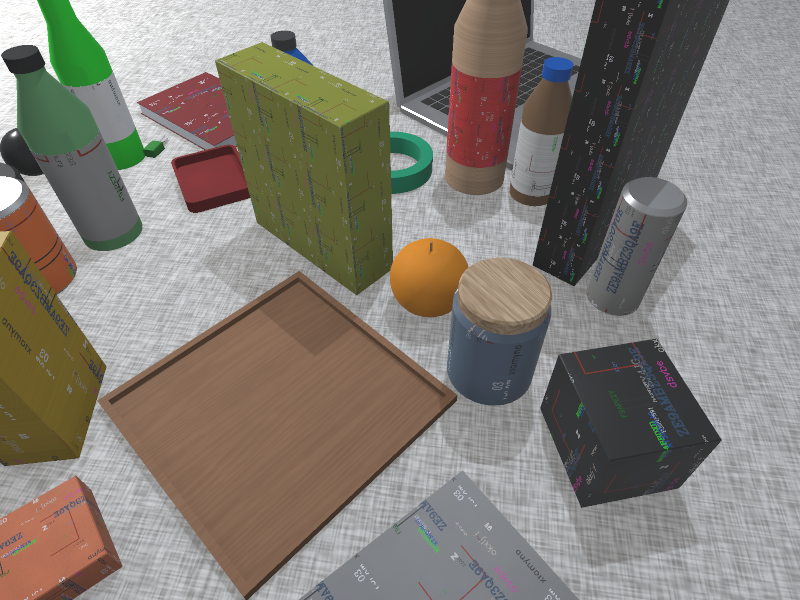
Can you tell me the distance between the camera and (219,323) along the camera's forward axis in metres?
0.53

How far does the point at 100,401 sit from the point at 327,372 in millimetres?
196

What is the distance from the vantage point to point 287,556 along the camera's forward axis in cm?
38.9

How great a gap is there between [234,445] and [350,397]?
0.341 ft

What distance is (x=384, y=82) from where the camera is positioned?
88.2 centimetres

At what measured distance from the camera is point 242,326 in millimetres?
538

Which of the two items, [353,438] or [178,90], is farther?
[178,90]

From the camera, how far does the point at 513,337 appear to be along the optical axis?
408mm

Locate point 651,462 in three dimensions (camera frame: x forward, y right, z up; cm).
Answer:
(37.5, 17.3, -11.2)

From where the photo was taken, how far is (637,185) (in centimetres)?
47.1

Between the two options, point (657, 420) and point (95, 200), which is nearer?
point (657, 420)

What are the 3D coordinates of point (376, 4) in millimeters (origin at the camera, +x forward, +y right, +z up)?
(1105, -48, 598)

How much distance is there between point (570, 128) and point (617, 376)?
215 mm

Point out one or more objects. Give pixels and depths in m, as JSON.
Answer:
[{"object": "book", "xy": [193, 111], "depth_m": 0.788}, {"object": "plug", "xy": [155, 147], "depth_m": 0.738}]

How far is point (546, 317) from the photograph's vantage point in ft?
1.38

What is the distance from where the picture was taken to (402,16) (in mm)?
743

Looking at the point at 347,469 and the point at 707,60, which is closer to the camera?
the point at 347,469

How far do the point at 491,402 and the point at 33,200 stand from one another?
1.541 ft
